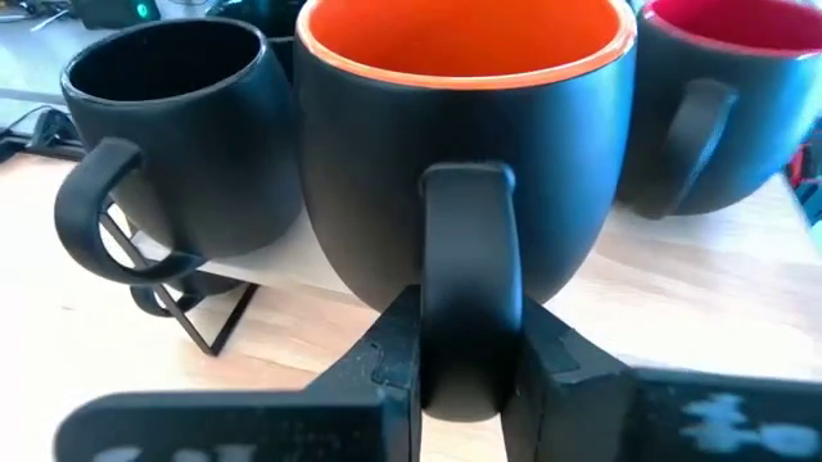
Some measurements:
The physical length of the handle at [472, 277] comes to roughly 5.3 cm.
